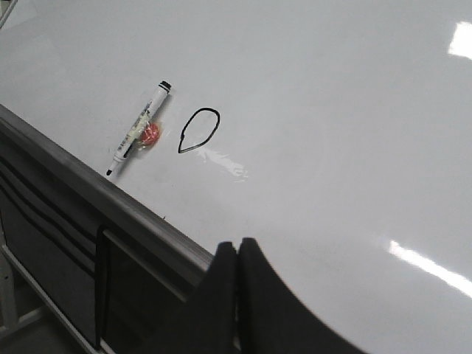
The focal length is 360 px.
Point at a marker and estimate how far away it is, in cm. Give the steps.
Position in the image: (163, 90)
Opposite edges: (107, 175), (167, 83)
Apparent span = √((167 - 107)² + (175 - 83)²) = 110 px
Real span ≈ 14.1 cm
Depth = focal length × real span / apparent span = 360 × 14.1 / 110 = 46.1 cm
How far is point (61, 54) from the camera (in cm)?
59.7
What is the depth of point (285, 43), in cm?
41.8
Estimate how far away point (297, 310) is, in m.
0.075
